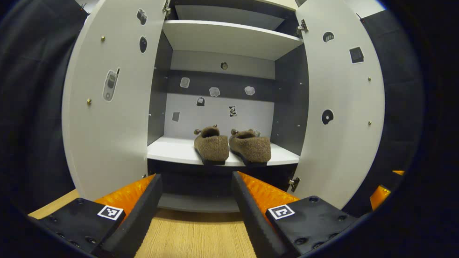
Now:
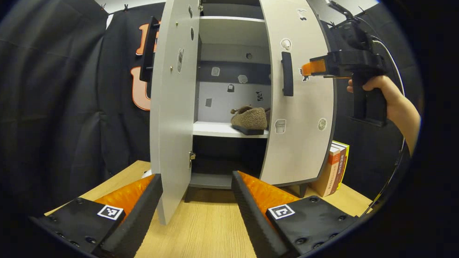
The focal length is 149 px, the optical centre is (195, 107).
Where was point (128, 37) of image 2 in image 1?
hidden
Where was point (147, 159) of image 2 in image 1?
hidden
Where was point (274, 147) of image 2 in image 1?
hidden
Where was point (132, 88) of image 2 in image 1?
hidden
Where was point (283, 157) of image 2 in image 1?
hidden
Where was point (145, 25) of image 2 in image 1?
hidden
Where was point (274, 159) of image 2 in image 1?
hidden
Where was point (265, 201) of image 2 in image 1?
on the gripper
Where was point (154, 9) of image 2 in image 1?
hidden
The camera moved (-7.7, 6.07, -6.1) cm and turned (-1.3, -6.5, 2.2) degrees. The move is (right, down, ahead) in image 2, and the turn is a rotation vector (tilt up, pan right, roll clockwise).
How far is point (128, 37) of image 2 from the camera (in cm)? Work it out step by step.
In image 1: hidden, so can't triangulate
Estimated depth ≈ 91.5 cm
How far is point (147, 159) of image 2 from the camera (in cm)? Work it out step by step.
In image 1: hidden, so can't triangulate
Estimated depth ≈ 97.1 cm
